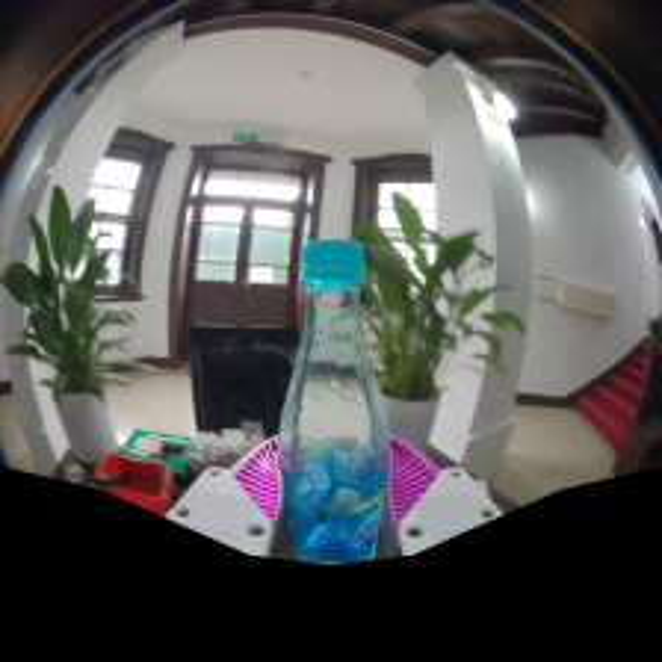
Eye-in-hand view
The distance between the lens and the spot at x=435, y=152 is 1.18 m.
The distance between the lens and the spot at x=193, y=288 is 3.06 m.
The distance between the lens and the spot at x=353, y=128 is 2.51 m.
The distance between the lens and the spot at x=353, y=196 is 3.12 m.
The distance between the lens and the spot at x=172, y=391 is 2.16 m.
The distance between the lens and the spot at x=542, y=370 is 2.17 m.
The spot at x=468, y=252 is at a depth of 0.41 m.
